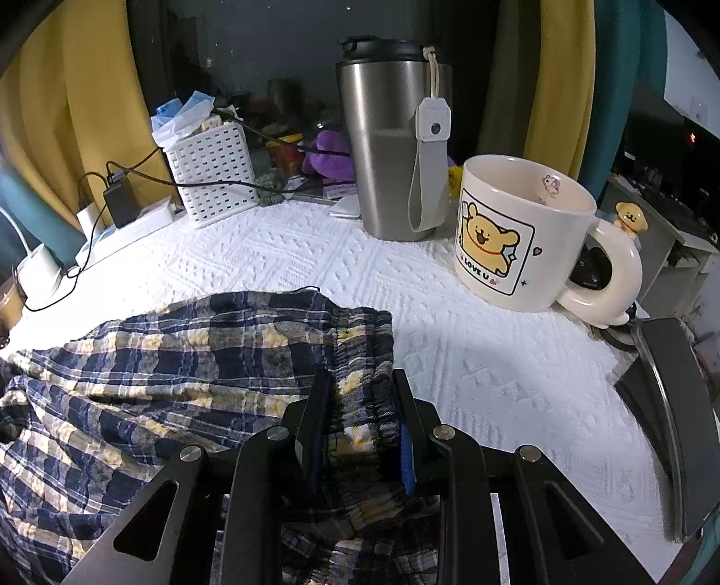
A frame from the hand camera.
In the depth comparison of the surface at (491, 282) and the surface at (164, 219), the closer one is the surface at (491, 282).
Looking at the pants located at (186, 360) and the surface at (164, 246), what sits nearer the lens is the pants located at (186, 360).
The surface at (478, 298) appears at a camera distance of 0.186 meters.
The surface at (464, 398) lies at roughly 0.135 meters from the camera.
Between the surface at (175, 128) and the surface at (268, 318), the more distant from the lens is the surface at (175, 128).
